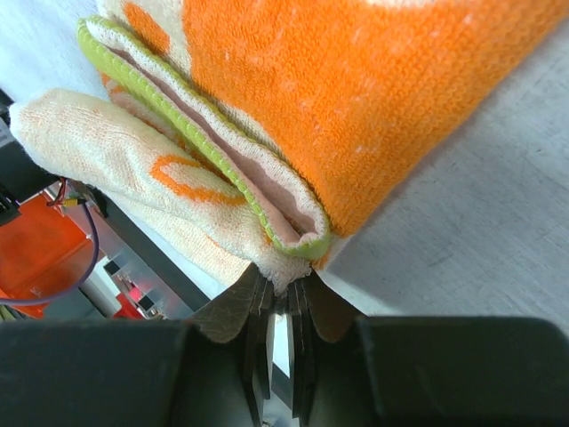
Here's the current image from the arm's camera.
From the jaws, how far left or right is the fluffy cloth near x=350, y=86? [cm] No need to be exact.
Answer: right by 2
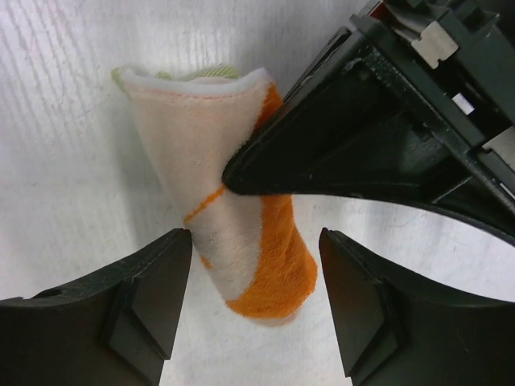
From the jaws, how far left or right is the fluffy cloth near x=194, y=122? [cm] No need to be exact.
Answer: left by 2
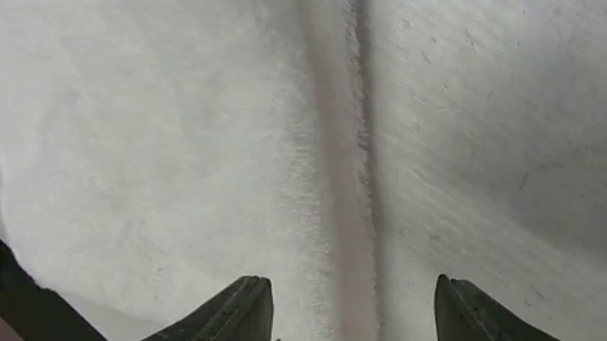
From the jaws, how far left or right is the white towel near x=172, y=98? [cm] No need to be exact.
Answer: left by 6
